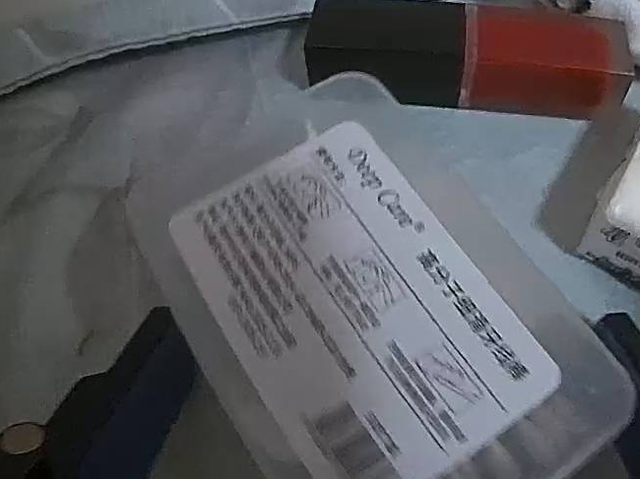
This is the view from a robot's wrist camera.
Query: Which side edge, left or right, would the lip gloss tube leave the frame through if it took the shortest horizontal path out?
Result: right
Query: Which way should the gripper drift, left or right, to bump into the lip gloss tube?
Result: right
